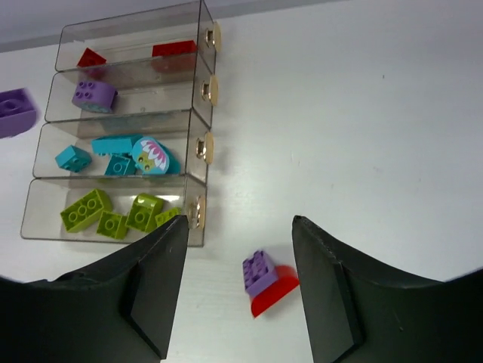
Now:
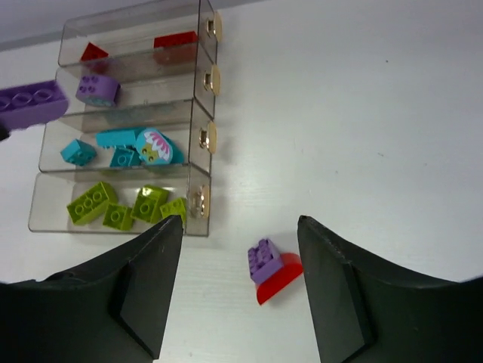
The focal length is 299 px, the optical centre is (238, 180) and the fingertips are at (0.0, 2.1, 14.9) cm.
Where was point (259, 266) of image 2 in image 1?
[254, 279]
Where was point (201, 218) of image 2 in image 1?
[197, 229]
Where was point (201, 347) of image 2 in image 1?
[195, 358]
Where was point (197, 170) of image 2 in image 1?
[193, 180]
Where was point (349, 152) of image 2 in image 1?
[345, 162]
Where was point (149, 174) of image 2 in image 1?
[144, 182]
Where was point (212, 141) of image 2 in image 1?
[209, 151]
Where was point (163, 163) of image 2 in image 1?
[159, 173]
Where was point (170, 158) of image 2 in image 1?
[167, 167]
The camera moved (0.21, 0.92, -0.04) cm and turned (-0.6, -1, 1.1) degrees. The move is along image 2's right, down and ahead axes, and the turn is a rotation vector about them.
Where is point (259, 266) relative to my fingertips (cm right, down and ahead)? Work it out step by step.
Match in image 1: (254, 279)
Lens distortion: small
Corrected for the turn = (254, 279) rotated by (0.6, 1, -1.1) degrees = (261, 275)
Disparity in y = 275 - 266 = 9 px, too small to triangulate
Depth by eye ≈ 30.0 cm
Right of the camera = (x - centre x) · depth / focal length = (259 - 238) · 30.0 / 299 = 2.1 cm
Down from the camera = (y - centre y) · depth / focal length = (266 - 180) · 30.0 / 299 = 8.6 cm
From the fingertips = (right, down, depth) - fingertips = (2.1, 8.6, 30.0) - (0.0, 2.1, 14.9) = (2.1, 6.5, 15.1) cm
Between the fingers? no
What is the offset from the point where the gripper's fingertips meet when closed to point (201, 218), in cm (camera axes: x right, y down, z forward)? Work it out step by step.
Match in image 1: (197, 229)
Lens distortion: small
Corrected for the turn = (197, 229) rotated by (0.6, 1, -1.1) degrees = (203, 226)
Disparity in y = 226 - 218 = 8 px, too small to triangulate
Depth by eye ≈ 35.3 cm
Right of the camera = (x - centre x) · depth / focal length = (201 - 238) · 35.3 / 299 = -4.4 cm
Down from the camera = (y - centre y) · depth / focal length = (218 - 180) · 35.3 / 299 = 4.5 cm
From the fingertips = (right, down, depth) - fingertips = (-4.4, 4.5, 35.3) - (0.0, 2.1, 14.9) = (-4.4, 2.4, 20.4) cm
Between the fingers? no
